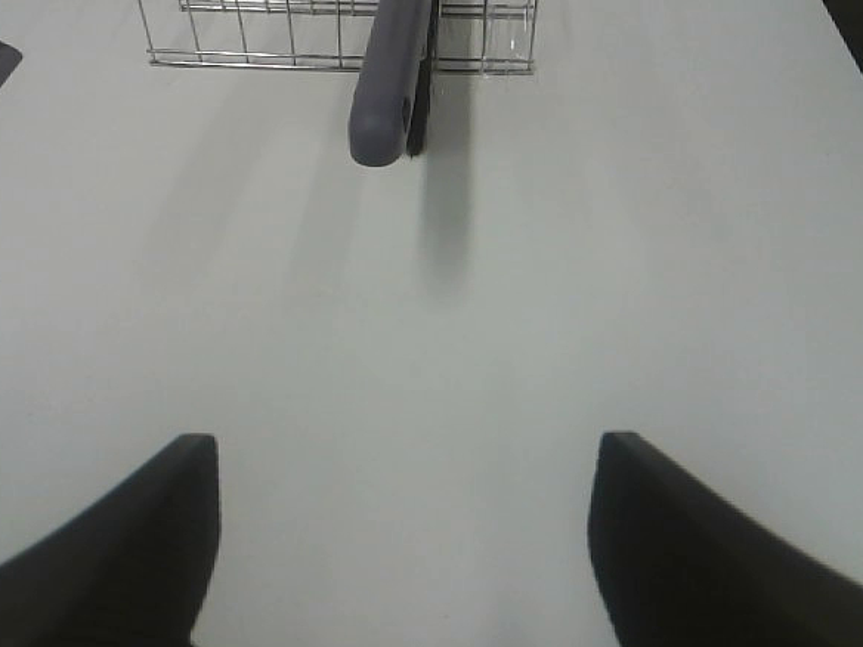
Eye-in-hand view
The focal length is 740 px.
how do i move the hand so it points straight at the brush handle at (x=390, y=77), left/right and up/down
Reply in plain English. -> 1 millimetre to the left and 42 millimetres up in the tool frame.
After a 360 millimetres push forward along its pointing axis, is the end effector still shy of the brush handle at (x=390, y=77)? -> no
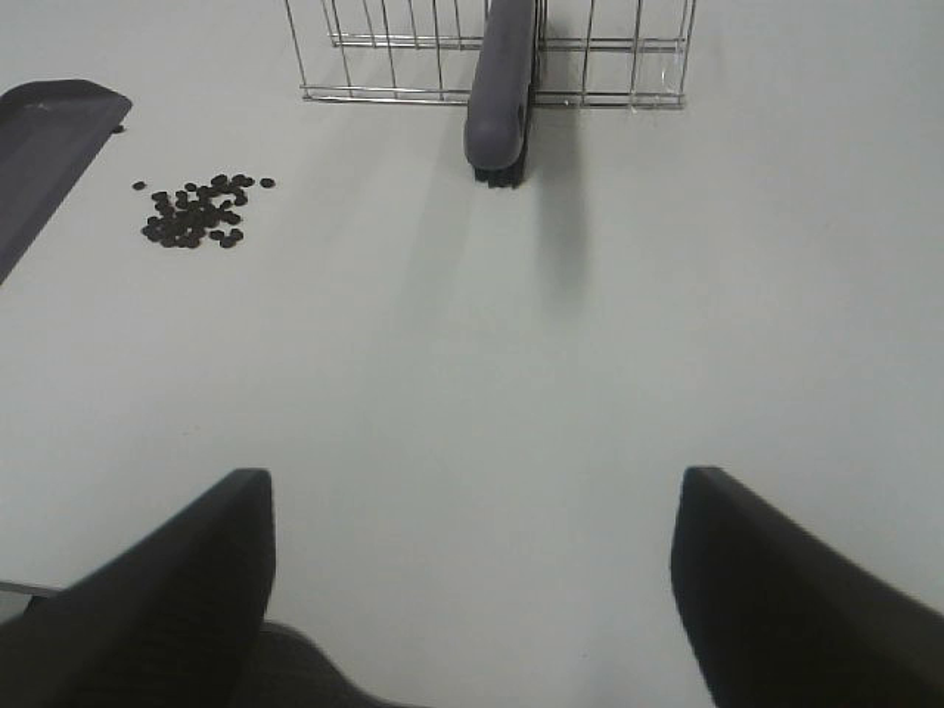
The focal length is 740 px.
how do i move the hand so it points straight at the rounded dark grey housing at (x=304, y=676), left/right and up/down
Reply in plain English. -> 70 millimetres to the left and 184 millimetres down in the tool frame.
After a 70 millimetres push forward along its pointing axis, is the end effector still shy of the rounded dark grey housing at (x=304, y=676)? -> yes
